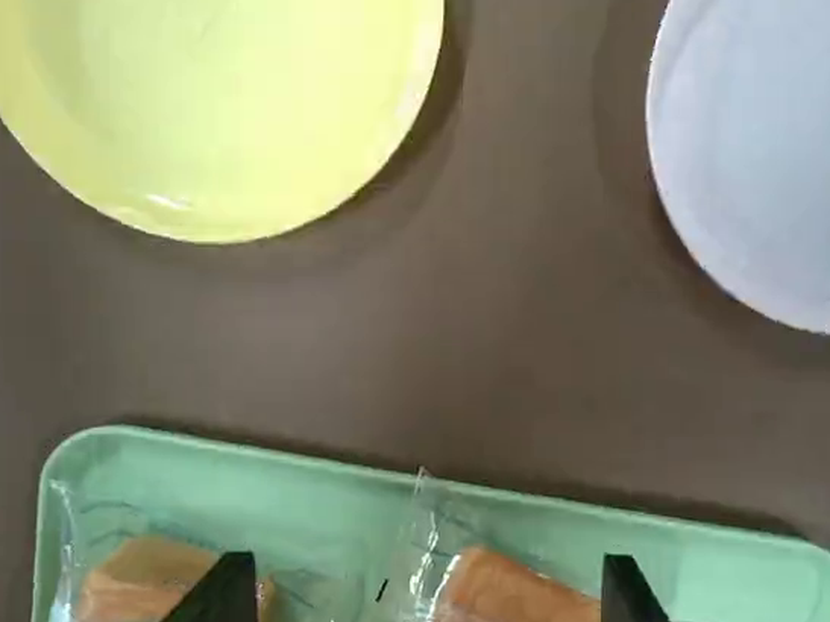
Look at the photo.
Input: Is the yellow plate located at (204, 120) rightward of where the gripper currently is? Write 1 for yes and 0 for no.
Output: 0
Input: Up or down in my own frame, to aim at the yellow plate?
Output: In the picture, up.
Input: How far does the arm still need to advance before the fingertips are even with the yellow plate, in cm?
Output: Approximately 10.2 centimetres.
